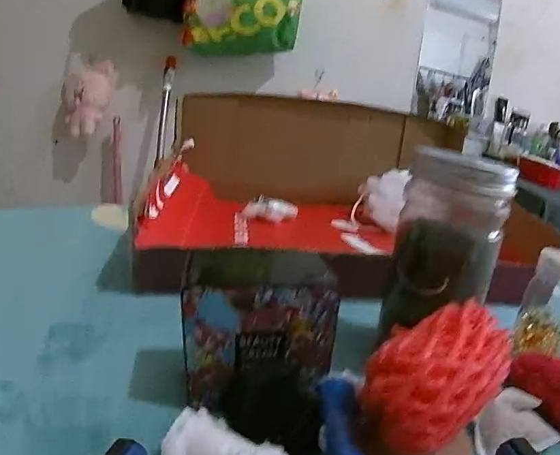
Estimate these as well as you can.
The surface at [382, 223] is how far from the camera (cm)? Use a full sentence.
In this image, the depth of the surface at [382, 223] is roughly 46.7 centimetres.
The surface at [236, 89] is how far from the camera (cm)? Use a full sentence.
In this image, the depth of the surface at [236, 89] is roughly 134.1 centimetres.
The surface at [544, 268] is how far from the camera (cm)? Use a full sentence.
In this image, the depth of the surface at [544, 268] is roughly 23.1 centimetres.
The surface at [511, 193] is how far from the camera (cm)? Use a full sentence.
In this image, the depth of the surface at [511, 193] is roughly 18.7 centimetres.
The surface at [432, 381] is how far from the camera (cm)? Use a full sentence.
In this image, the depth of the surface at [432, 381] is roughly 12.9 centimetres.
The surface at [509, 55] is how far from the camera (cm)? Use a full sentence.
In this image, the depth of the surface at [509, 55] is roughly 134.1 centimetres.
